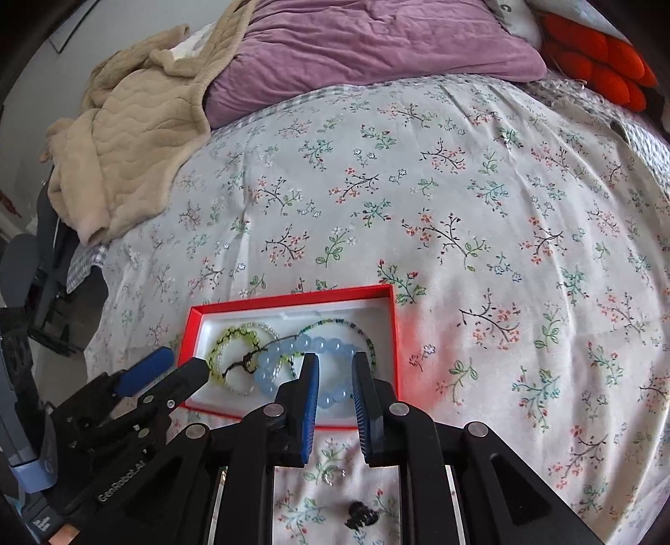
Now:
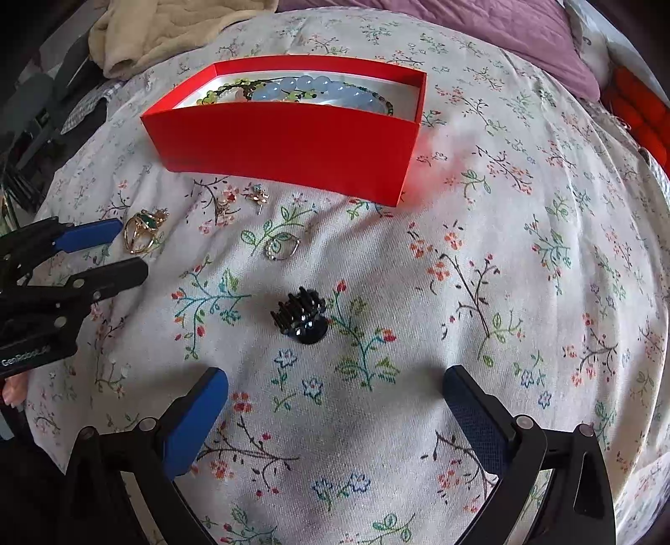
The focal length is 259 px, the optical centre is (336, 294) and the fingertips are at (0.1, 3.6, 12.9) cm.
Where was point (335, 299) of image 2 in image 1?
[378, 500]
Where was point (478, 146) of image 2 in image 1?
[462, 308]
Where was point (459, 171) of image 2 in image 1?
[447, 368]
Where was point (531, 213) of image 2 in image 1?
[519, 367]
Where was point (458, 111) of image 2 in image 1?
[433, 258]
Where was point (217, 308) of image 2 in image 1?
[309, 517]
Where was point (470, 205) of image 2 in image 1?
[459, 407]
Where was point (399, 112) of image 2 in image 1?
[379, 349]
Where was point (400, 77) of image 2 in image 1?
[368, 295]
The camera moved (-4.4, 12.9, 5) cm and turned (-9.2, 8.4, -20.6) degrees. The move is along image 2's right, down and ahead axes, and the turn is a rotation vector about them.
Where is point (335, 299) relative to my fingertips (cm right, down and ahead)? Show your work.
Match in image 1: (378, 500)
Lens distortion: too large to triangulate
Estimated depth: about 12.3 cm
Right of the camera = (x - centre x) * depth / focal length = (335 - 336) * 12.3 / 259 = 0.0 cm
Down from the camera = (y - centre y) * depth / focal length = (299 - 294) * 12.3 / 259 = 0.2 cm
Offset = (right, down, depth) - fingertips = (0.0, 0.2, 12.3) - (0.1, 3.6, 12.9) = (-0.1, -3.4, -0.6) cm
Would closing now pinch that exact spot? no
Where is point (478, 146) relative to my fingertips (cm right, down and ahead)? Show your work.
Match in image 1: (462, 308)
Lens distortion: too large to triangulate
Estimated depth: about 16.0 cm
Right of the camera: about 11.5 cm
Down from the camera: about -12.0 cm
Offset = (right, down, depth) - fingertips = (11.5, -12.0, 16.0) - (0.1, 3.6, 12.9) = (11.4, -15.6, 3.1) cm
Would closing now pinch that exact spot? no
